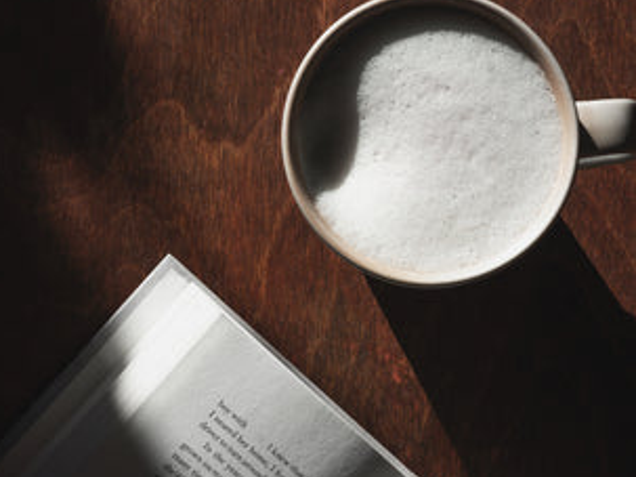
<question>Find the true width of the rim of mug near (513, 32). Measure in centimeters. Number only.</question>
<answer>9.9</answer>
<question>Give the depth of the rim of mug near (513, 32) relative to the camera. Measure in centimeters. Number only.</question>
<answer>54.7</answer>
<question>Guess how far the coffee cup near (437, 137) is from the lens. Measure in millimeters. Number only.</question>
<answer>548</answer>
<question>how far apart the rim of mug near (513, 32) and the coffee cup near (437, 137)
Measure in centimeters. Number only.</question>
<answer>4.3</answer>
